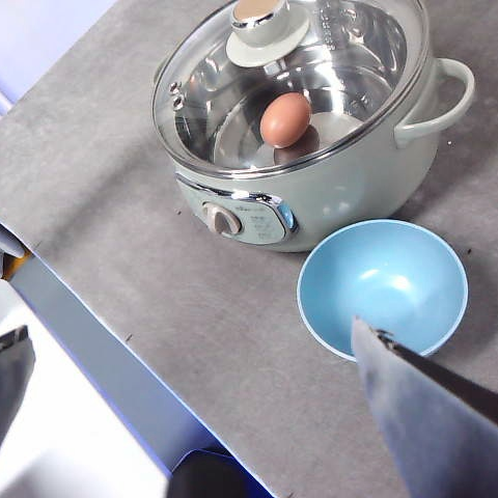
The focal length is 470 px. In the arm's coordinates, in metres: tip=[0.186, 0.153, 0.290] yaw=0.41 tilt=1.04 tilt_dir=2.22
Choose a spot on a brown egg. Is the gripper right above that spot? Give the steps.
Brown egg: pixel (285, 118)
Spot straight below the gripper: (332, 494)
Error right in the picture ≈ 0.018 m, after correcting for the viewing angle (in raw pixels, the point is left of the landing spot)
Error up in the picture ≈ 0.299 m
Picture right, in the arm's axes = (cos(yaw), sin(yaw)) = (cos(0.41), sin(0.41)) = (0.917, 0.399)
Picture up, in the arm's axes = (-sin(yaw), cos(yaw)) = (-0.399, 0.917)
Move = error right × picture right + error up × picture up = 0.018 × (0.917, 0.399) + 0.299 × (-0.399, 0.917) = (-0.103, 0.281) m
New position = tip + move = (0.186, 0.153) + (-0.103, 0.281) = (0.083, 0.434) m
Distance to move = √((-0.103)² + 0.281²) = 0.299 m
Lined up (within 0.02 m)? 0.299 ≥ 0.02, so no
